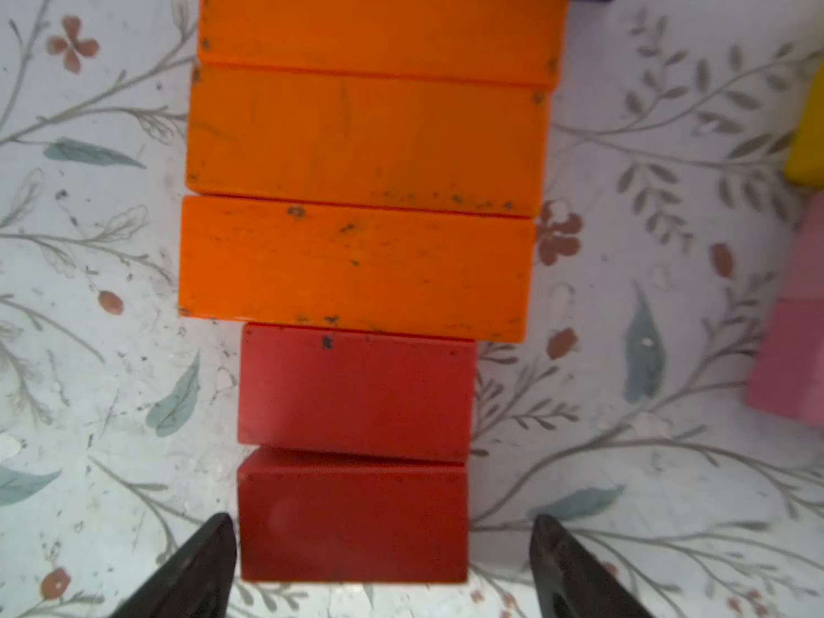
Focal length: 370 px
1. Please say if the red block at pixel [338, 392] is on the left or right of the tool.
Left
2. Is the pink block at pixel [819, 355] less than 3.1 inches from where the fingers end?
No
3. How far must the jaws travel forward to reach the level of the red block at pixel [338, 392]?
0.016 metres
